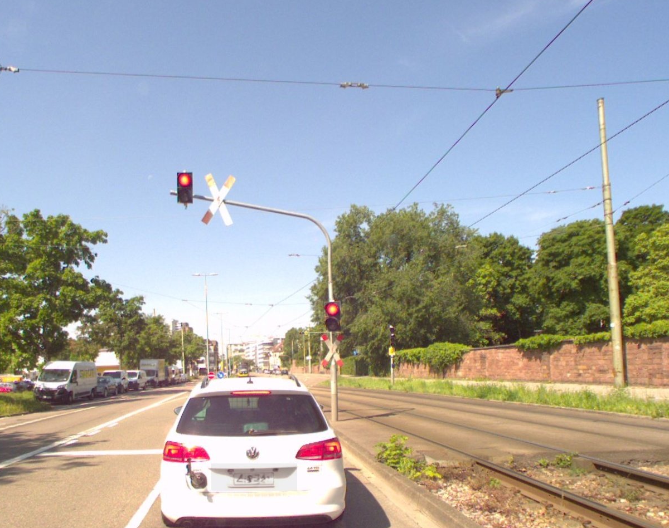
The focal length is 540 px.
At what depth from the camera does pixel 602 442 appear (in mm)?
9093

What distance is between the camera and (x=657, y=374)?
68.9 ft

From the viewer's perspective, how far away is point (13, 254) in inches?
939

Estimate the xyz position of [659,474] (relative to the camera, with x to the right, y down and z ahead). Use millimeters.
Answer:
(3988, 2654, 7266)

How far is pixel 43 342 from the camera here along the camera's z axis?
32.9 m

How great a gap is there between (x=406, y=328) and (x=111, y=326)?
26.8 meters

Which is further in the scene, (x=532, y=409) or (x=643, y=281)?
(x=643, y=281)

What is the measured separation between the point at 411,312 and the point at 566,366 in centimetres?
2600

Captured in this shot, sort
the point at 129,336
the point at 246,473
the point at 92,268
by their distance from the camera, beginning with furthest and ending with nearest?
the point at 129,336, the point at 92,268, the point at 246,473

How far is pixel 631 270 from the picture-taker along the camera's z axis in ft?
274

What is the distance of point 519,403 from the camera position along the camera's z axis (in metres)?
17.4

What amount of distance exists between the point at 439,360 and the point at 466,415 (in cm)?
2660

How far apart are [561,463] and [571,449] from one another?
2.06ft

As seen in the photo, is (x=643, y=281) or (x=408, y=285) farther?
(x=643, y=281)

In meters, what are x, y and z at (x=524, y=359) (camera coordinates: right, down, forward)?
(9.55, 5.08, 29.97)

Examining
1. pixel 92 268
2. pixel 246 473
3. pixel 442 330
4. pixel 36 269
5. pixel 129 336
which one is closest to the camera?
pixel 246 473

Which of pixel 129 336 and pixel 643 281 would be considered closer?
pixel 129 336

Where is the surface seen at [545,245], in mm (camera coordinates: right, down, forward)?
(29775, -1847, 88360)

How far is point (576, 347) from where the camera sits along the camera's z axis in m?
25.7

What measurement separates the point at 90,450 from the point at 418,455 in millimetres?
6062

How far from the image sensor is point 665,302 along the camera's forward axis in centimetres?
7266

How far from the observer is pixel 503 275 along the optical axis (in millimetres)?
81703

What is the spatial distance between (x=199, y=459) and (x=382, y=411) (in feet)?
39.0
